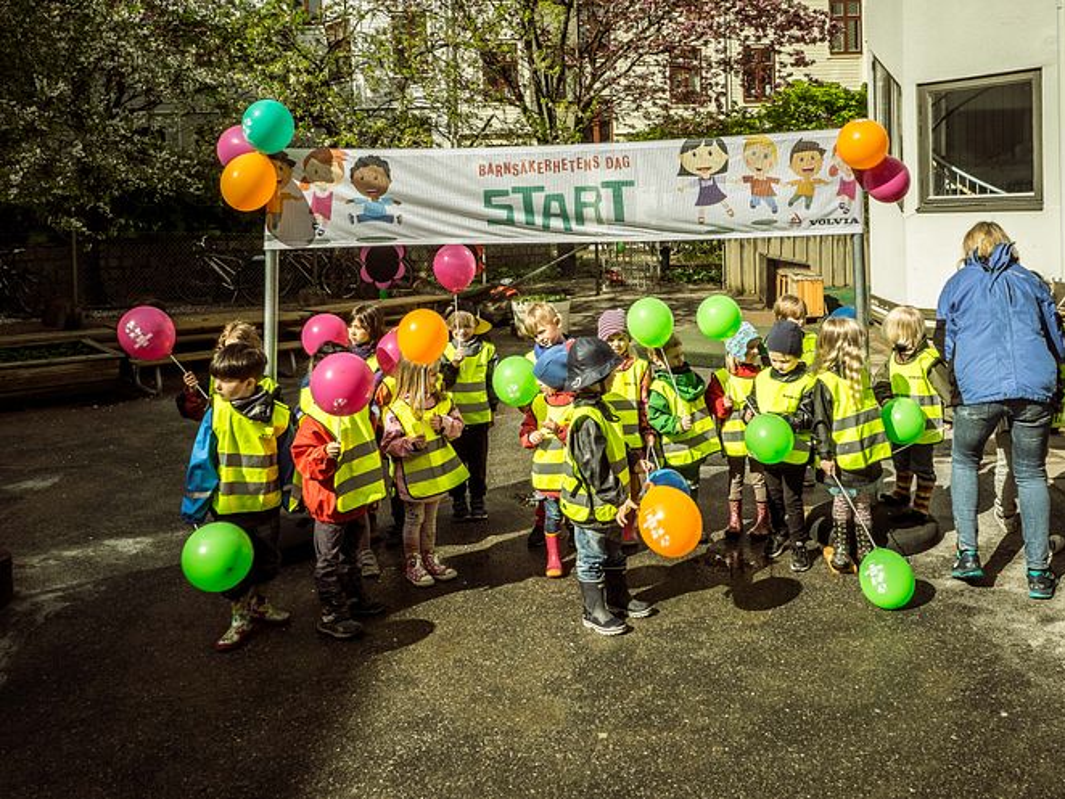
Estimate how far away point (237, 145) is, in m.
7.598
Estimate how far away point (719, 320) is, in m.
6.234
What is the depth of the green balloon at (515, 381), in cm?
602.7
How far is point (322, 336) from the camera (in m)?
6.621
